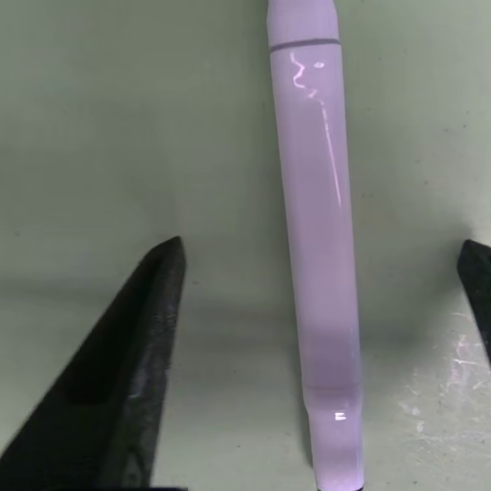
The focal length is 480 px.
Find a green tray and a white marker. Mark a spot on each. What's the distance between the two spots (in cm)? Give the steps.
Green tray: at (29, 150), depth ≈ 12.4 cm
White marker: at (313, 150), depth ≈ 11.0 cm
Gap across the image ≈ 7.3 cm
Depth gap = 12.4 - 11.0 = 1.4 cm
Straight-line distance = √(gap across the image² + depth gap²) = √(7.3² + 1.4²) = 7.4 cm
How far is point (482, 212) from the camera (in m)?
0.13
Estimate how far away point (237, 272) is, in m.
0.13
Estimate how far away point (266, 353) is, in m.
0.14
